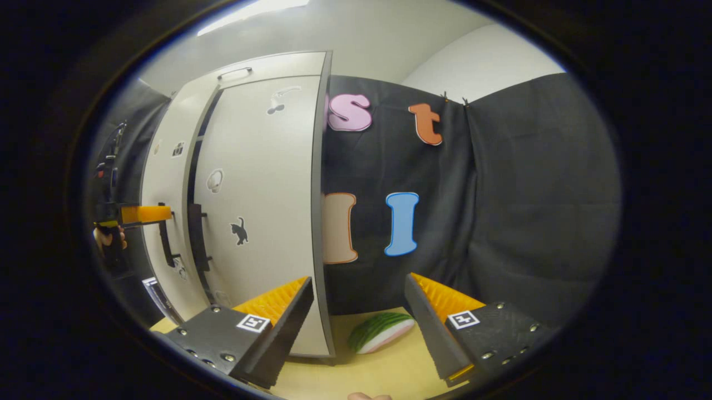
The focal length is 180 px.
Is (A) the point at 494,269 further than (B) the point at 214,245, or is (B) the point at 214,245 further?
(A) the point at 494,269

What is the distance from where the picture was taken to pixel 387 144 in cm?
72.7

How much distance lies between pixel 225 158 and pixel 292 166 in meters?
0.152

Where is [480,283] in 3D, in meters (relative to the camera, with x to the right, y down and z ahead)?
(0.638, 0.468, 0.680)

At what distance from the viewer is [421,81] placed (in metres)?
1.313

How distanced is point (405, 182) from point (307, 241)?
1.870 feet

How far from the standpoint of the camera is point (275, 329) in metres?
0.064

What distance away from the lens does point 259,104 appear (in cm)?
28.7

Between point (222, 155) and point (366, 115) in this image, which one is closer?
point (222, 155)

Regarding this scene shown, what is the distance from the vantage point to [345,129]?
69.1cm

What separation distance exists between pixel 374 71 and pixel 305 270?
7.395ft

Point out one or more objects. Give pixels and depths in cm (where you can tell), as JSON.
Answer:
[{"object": "worktop", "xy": [361, 372]}, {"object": "toy watermelon slice", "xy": [381, 332], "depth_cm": 47.0}]

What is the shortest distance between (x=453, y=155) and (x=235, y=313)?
0.971 m

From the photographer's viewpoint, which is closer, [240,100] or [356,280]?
[240,100]

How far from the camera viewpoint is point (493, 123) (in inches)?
25.81

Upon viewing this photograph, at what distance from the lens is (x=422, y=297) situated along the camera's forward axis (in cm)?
10.2

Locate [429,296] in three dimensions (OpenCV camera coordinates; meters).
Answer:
(0.051, 0.074, 0.103)

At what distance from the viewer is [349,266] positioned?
733mm
